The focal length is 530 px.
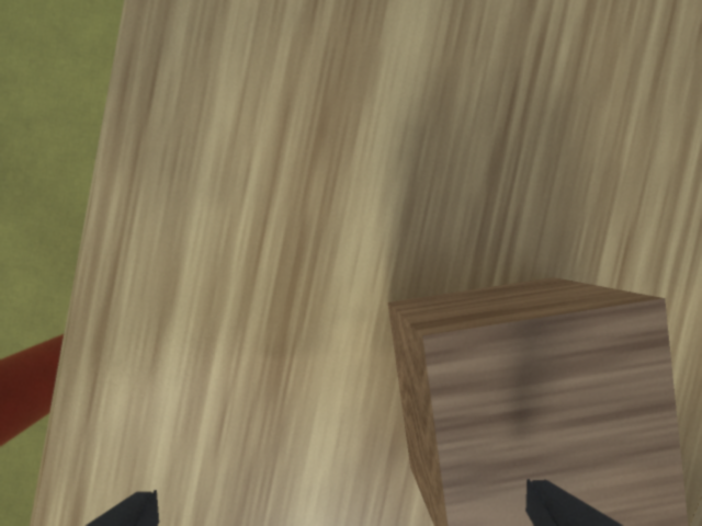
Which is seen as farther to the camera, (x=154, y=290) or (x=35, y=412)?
(x=35, y=412)

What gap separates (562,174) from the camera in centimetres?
18.3

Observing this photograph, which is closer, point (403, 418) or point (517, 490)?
point (517, 490)

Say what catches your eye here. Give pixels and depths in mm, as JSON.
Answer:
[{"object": "block", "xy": [540, 401], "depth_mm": 126}]

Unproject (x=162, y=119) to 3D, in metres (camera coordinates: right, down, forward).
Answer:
(-0.061, -0.047, 0.173)

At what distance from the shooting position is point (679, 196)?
0.187 metres

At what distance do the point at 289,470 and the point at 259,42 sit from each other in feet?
0.474

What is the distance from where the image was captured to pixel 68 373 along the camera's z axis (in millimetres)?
176

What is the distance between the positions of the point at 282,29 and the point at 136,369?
0.403 feet

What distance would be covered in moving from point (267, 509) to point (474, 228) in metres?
0.120

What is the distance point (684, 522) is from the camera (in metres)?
0.130

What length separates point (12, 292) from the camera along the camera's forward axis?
1.089 metres

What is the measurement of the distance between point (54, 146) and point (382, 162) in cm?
110.7

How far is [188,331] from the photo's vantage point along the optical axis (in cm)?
17.8

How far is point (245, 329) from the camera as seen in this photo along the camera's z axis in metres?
0.179

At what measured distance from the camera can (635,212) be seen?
18.6 cm

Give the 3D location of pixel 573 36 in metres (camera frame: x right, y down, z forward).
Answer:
(0.076, -0.077, 0.181)

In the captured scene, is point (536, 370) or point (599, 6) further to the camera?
point (599, 6)
